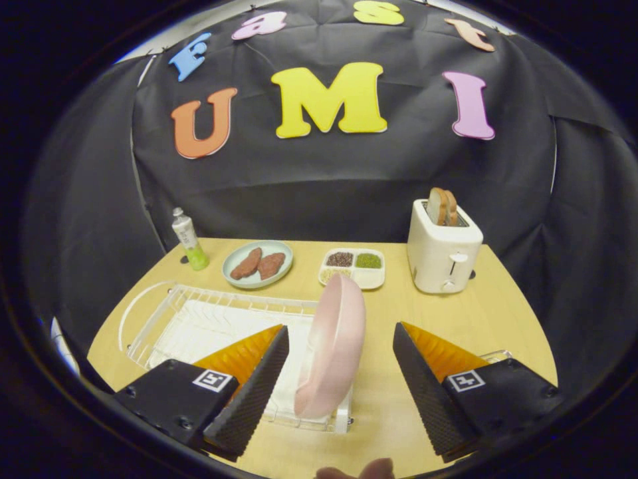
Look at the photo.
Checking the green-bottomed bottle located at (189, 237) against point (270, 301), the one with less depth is point (270, 301).
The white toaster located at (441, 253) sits 0.370 metres from the camera.
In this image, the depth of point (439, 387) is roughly 0.056 metres.
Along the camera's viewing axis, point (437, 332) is 0.331 metres out.
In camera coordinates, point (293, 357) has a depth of 0.323 metres.
